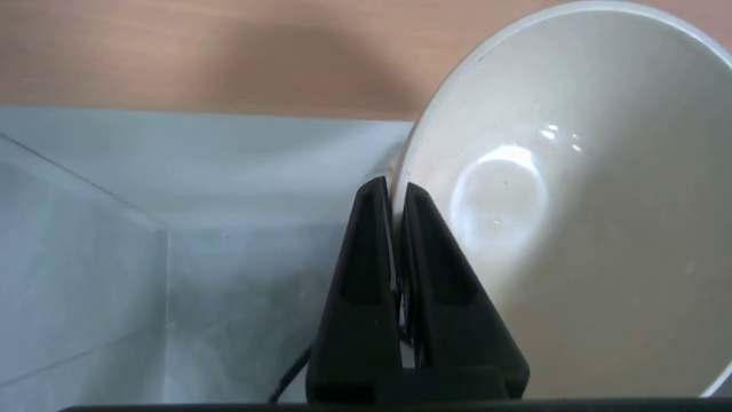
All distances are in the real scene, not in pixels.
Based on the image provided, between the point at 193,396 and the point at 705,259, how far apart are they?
988 mm

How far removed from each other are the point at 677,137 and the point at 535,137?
5.5cm

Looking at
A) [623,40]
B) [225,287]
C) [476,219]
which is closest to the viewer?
[623,40]

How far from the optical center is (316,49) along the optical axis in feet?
0.679

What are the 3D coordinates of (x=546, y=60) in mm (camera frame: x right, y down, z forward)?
(71, -59, 144)

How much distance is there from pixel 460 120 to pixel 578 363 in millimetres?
118

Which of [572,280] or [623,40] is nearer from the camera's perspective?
[623,40]

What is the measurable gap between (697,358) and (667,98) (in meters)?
0.104

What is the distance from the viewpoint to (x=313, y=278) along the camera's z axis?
0.966 meters

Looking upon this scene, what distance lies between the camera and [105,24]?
18.0 cm

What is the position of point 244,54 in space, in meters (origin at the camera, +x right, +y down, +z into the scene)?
(-0.064, -0.082, 0.195)

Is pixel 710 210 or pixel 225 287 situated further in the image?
pixel 225 287

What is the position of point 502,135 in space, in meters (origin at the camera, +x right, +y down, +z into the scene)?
(0.063, -0.034, 0.170)

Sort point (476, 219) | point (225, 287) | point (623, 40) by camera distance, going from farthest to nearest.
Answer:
point (225, 287) → point (476, 219) → point (623, 40)

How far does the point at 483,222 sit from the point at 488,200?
0.011 metres

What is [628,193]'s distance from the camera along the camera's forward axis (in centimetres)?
17.3

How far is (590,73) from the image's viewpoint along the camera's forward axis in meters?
0.150

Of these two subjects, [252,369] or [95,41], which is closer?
[95,41]

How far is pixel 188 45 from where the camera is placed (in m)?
0.189

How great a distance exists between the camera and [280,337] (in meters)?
0.930

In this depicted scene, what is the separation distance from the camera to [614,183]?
0.575ft

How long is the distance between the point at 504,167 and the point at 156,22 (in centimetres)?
18.6

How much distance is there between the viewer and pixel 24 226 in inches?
15.62
